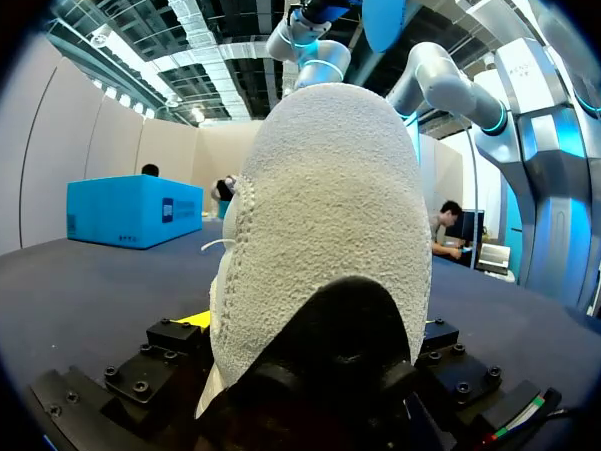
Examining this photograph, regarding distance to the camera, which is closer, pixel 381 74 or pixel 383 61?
pixel 383 61

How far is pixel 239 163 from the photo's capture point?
2404 mm

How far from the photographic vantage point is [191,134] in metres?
2.279

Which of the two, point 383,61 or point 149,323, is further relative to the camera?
point 383,61

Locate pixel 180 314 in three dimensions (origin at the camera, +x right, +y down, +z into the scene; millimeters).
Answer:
(-100, 73, 143)

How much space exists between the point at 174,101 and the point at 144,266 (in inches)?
254.49

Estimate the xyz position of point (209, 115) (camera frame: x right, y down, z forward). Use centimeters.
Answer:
(-273.3, -330.5, 531.4)

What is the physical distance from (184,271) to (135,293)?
0.302 ft

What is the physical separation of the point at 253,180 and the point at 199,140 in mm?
2857

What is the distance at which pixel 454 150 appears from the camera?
2299 millimetres

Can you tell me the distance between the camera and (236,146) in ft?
7.848

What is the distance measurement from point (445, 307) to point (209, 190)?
264.1cm

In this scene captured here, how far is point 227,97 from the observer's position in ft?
15.832

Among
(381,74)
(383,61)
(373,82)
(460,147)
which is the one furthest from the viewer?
(373,82)

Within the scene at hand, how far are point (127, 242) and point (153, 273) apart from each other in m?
0.175

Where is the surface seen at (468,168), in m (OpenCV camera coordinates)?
(2.521, -0.879, 2.361)

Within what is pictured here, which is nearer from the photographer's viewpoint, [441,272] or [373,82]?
[441,272]

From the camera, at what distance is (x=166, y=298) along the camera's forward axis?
0.166 meters

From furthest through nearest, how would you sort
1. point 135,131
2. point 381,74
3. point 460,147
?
point 381,74 → point 460,147 → point 135,131

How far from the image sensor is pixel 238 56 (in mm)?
3360

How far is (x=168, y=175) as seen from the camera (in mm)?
2173

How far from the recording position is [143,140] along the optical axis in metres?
1.830

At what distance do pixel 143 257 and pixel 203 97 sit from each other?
6.363m
